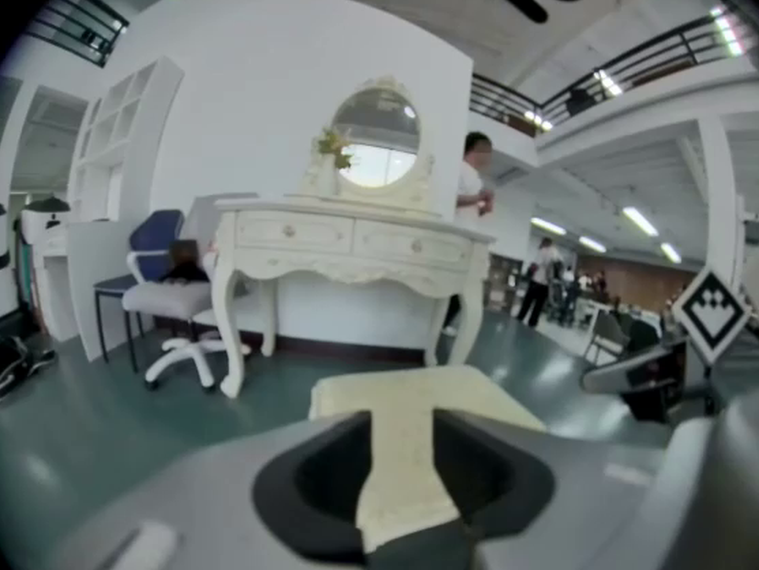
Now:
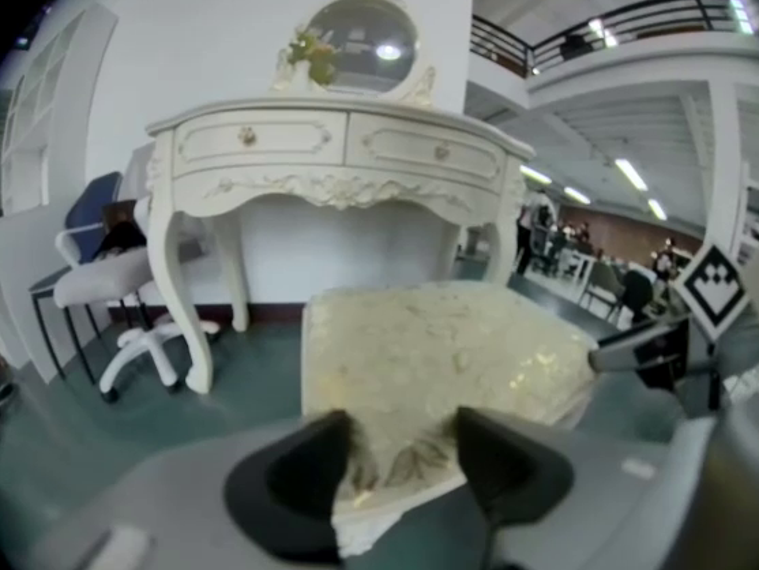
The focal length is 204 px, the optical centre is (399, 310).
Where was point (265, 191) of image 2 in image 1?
[299, 268]
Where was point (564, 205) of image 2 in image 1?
[581, 254]
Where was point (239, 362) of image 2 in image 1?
[263, 377]
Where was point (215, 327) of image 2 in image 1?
[248, 350]
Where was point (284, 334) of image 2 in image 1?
[301, 362]
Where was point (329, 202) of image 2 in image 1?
[340, 279]
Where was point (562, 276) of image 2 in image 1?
[578, 325]
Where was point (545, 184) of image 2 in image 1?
[561, 235]
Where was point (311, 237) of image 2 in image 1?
[331, 291]
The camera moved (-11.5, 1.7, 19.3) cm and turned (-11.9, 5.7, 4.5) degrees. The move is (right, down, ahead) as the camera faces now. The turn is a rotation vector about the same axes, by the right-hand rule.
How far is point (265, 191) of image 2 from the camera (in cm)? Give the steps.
In image 1: (299, 268)
Lens distortion: too large to triangulate
Depth: about 33.2 cm
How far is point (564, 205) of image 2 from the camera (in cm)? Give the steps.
In image 1: (581, 254)
Lens distortion: too large to triangulate
Depth: about 476.2 cm
